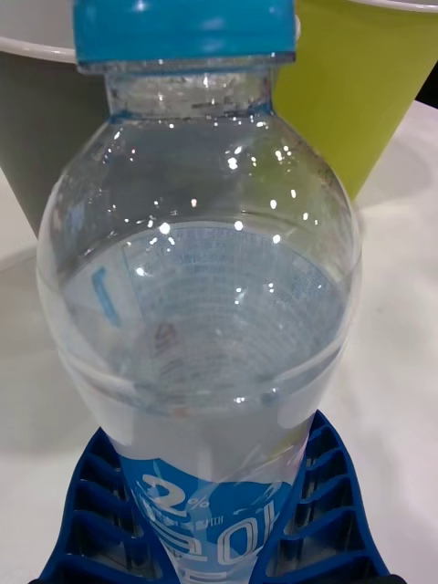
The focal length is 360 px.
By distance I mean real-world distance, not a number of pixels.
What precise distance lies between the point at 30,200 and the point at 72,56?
0.368ft

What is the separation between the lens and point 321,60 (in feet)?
1.047

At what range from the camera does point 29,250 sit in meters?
0.380

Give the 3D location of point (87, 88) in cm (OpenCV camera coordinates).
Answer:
(-5.5, -8.6, 14.9)

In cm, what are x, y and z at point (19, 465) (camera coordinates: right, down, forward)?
(-14.0, 12.2, 25.2)

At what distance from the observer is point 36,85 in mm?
149

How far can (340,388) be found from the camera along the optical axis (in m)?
0.315

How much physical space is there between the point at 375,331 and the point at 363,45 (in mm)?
258

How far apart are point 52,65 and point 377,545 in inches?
12.98

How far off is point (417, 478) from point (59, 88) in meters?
0.339

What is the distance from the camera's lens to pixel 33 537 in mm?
227

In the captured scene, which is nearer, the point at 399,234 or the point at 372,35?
the point at 372,35

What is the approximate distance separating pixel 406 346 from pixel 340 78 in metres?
0.260

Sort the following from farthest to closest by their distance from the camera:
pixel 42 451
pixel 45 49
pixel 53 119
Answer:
1. pixel 42 451
2. pixel 53 119
3. pixel 45 49

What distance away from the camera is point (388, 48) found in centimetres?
30.2

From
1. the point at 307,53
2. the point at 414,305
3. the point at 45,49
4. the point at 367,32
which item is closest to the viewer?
the point at 45,49

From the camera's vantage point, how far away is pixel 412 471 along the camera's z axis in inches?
10.83

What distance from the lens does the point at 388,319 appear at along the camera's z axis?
14.58 inches

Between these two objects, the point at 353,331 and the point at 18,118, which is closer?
the point at 18,118

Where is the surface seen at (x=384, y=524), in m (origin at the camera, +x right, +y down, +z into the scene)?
(0.118, 0.162, 0.250)

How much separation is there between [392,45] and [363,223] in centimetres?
21.3

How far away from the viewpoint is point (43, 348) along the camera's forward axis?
0.311 meters
